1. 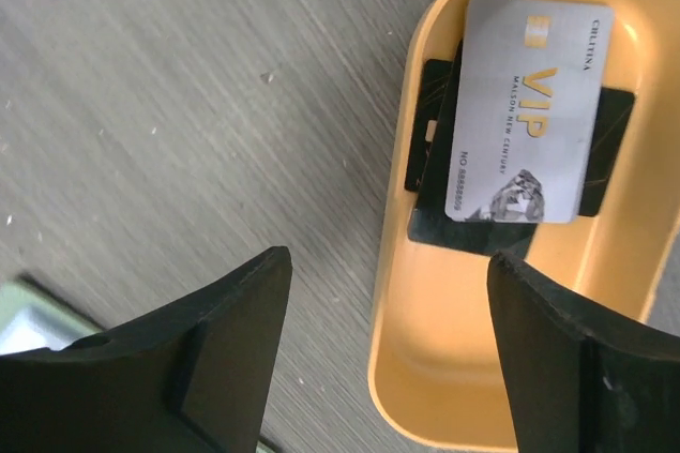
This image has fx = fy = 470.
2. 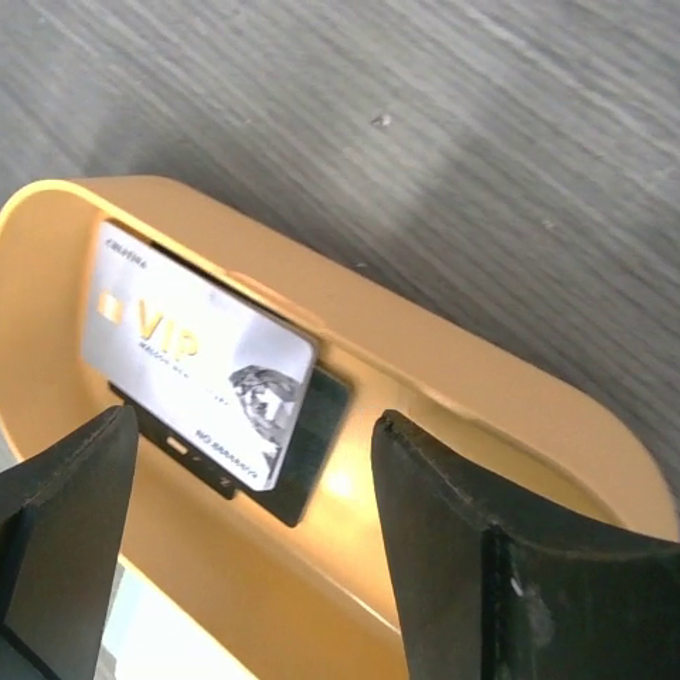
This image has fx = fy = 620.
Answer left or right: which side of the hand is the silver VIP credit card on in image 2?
left
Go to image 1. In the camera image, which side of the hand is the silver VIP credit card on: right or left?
right
